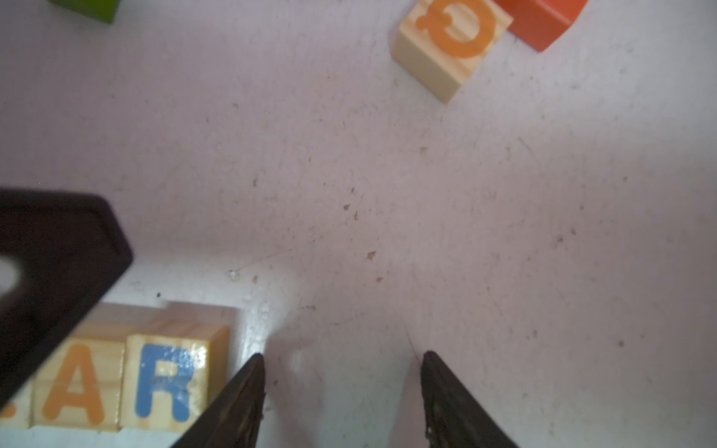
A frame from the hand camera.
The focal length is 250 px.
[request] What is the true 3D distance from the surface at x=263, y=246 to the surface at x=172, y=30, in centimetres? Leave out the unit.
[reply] 9
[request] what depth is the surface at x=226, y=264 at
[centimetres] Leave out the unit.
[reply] 10
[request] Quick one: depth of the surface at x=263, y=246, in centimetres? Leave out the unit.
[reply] 10
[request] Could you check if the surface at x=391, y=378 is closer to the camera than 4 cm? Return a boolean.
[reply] False
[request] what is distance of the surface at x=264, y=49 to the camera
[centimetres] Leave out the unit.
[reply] 10
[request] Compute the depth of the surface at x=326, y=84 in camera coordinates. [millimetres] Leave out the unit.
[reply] 104
